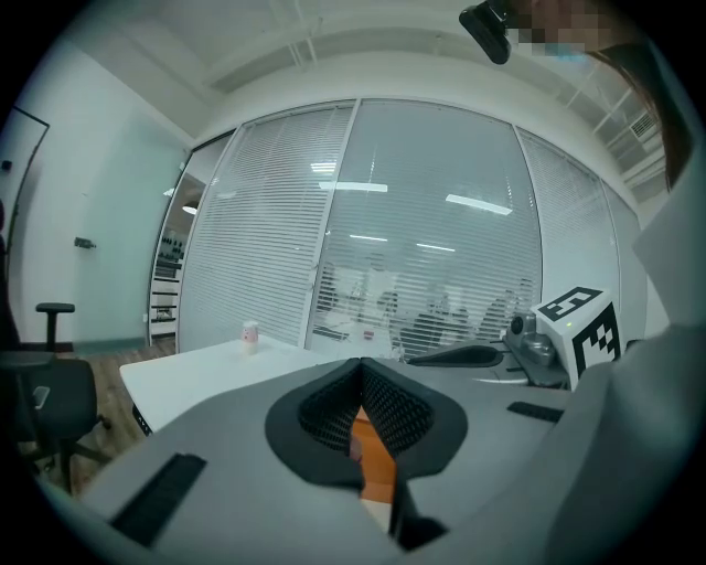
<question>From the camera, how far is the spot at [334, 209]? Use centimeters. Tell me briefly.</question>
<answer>From the lens, the spot at [334, 209] is about 74.8 cm away.</answer>
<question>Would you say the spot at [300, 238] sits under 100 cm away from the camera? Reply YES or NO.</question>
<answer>YES</answer>
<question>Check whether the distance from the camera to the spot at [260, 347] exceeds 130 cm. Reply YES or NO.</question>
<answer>NO</answer>
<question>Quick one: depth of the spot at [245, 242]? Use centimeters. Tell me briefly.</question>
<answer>Along the camera's viewing axis, the spot at [245, 242] is 82.1 cm out.</answer>
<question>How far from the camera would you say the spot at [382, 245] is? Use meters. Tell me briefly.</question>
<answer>The camera is separated from the spot at [382, 245] by 0.699 m.</answer>
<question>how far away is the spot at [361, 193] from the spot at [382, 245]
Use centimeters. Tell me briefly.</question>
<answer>The straight-line distance between the spot at [382, 245] and the spot at [361, 193] is 28.0 cm.</answer>
